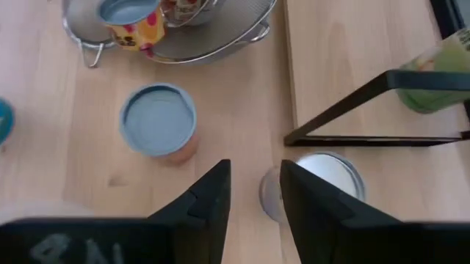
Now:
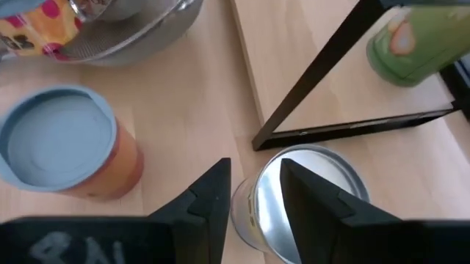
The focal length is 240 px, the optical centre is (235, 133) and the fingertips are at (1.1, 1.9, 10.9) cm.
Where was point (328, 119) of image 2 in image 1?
[351, 131]
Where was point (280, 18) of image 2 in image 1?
[325, 43]
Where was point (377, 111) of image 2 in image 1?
[394, 130]
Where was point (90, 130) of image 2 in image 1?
[178, 118]
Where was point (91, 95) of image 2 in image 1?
[180, 92]
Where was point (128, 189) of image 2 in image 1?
[186, 160]
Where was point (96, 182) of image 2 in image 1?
[176, 154]
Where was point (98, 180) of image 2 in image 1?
[177, 153]
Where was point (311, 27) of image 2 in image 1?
[350, 54]
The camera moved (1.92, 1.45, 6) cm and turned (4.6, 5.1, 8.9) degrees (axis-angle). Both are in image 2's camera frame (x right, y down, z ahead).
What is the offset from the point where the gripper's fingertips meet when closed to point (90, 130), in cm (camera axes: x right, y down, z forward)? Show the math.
Match in image 1: (178, 118)
Lens distortion: small
With the camera's turn undone = (178, 118) rotated by (-4.6, -5.1, -8.9) degrees = (155, 148)
Parallax in x = 155 - 90 = 65 px
Pixels from centre = 155 - 235 = -80 px
Depth = (focal length · move right - pixels from centre · move ahead) / parallax = (240 · 1.92 - (-80) · 6) / 65 = (460.8 - (-480)) / 65 = 940.8 / 65 = 14.5 cm
Right of the camera = (x - centre x) · depth / focal length = (90 - 235) · 14.5 / 240 = -8.8 cm
Down from the camera = (y - centre y) · depth / focal length = (130 - 133) · 14.5 / 240 = -0.2 cm
From the fingertips = (right, down, depth) - fingertips = (-8.8, -0.2, 14.5) - (1.1, 1.9, 10.9) = (-9.9, -2.1, 3.6) cm
Between the fingers? no
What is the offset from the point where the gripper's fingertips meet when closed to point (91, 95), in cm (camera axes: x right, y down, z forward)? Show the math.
Match in image 1: (180, 92)
Lens distortion: small
With the camera's turn undone = (180, 92) rotated by (-4.6, -5.1, -8.9) degrees = (153, 122)
Parallax in x = 153 - 91 = 62 px
Pixels from centre = 153 - 235 = -82 px
Depth = (focal length · move right - pixels from centre · move ahead) / parallax = (240 · 1.92 - (-82) · 6) / 62 = (460.8 - (-492)) / 62 = 952.8 / 62 = 15.4 cm
Right of the camera ≈ -9.4 cm
Down from the camera ≈ -2.4 cm
From the fingertips = (right, down, depth) - fingertips = (-9.4, -2.4, 15.4) - (1.1, 1.9, 10.9) = (-10.5, -4.3, 4.5) cm
Between the fingers? no
